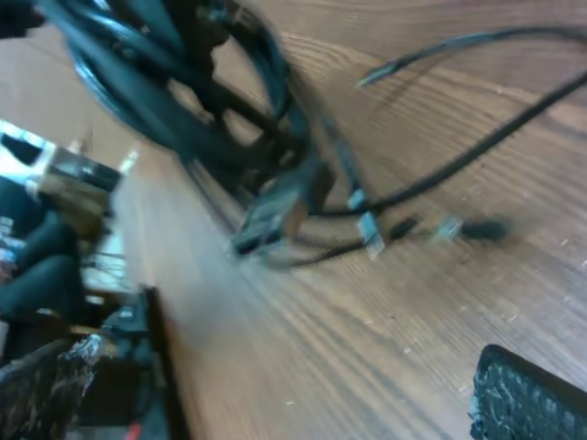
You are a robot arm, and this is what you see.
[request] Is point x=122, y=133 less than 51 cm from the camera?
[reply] No
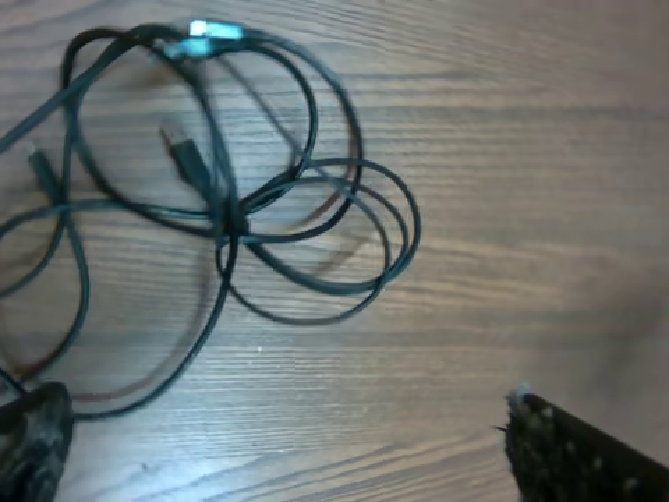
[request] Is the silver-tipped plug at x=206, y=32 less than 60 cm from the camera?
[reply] Yes
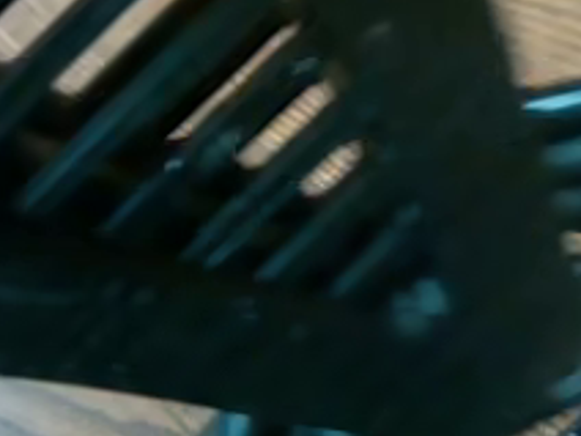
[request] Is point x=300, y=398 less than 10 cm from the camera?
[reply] Yes
